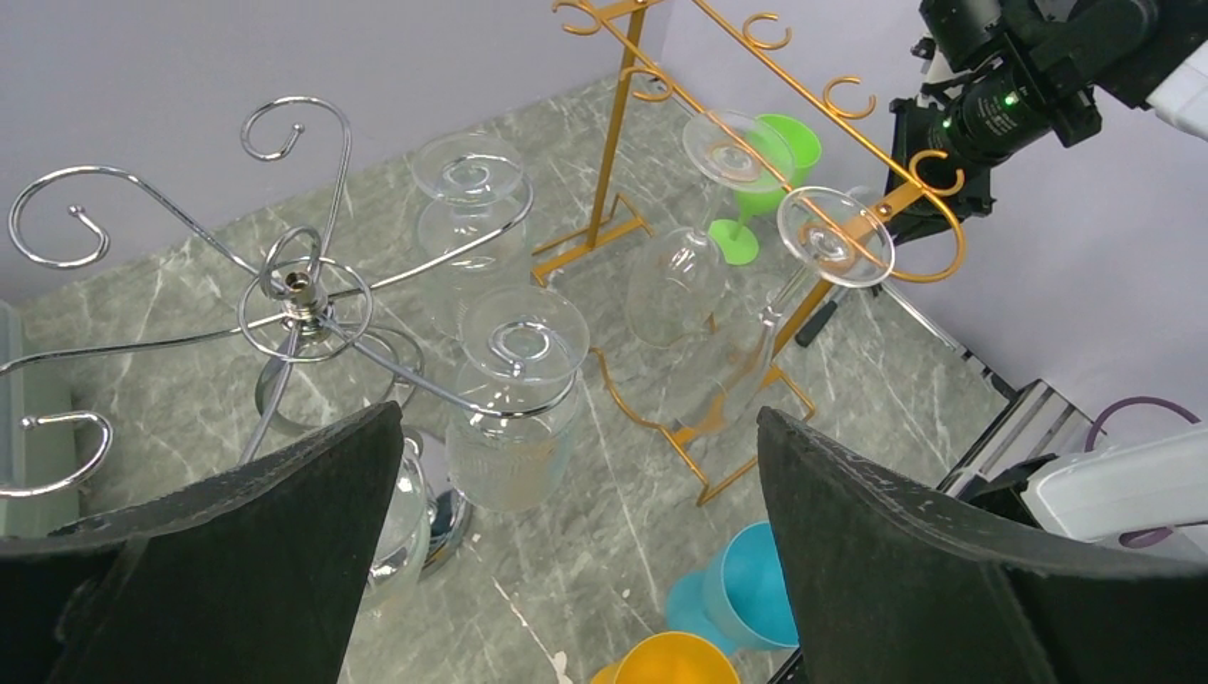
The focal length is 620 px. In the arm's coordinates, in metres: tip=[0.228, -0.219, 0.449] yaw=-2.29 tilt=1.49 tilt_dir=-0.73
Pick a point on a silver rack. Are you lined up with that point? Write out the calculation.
Silver rack: at (282, 281)
Going straight down, the gripper lands at: (495, 660)
Offset right in the picture ≈ -0.116 m
Offset up in the picture ≈ 0.098 m
Picture right, in the arm's axes = (cos(yaw), sin(yaw)) = (cos(-2.29), sin(-2.29)) = (-0.659, -0.752)
Picture up, in the arm's axes = (-sin(yaw), cos(yaw)) = (0.752, -0.659)
Move = offset right × picture right + offset up × picture up = -0.116 × (-0.659, -0.752) + 0.098 × (0.752, -0.659) = (0.150, 0.023) m
Goal = tip + move = (0.228, -0.219) + (0.150, 0.023) = (0.378, -0.196) m
Distance to move = √(0.150² + 0.023²) = 0.152 m
Lined up (within 0.02 m)? 0.152 ≥ 0.02, so no
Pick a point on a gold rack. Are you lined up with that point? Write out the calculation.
Gold rack: at (912, 191)
Going straight down, the gripper lands at: (495, 660)
Offset right in the picture ≈ 0.214 m
Offset up in the picture ≈ 0.225 m
Picture right, in the arm's axes = (cos(yaw), sin(yaw)) = (cos(-2.29), sin(-2.29)) = (-0.659, -0.752)
Picture up, in the arm's axes = (-sin(yaw), cos(yaw)) = (0.752, -0.659)
Move = offset right × picture right + offset up × picture up = 0.214 × (-0.659, -0.752) + 0.225 × (0.752, -0.659) = (0.028, -0.309) m
Goal = tip + move = (0.228, -0.219) + (0.028, -0.309) = (0.256, -0.528) m
Distance to move = √(0.028² + (-0.309)²) = 0.310 m
Lined up (within 0.02 m)? 0.310 ≥ 0.02, so no
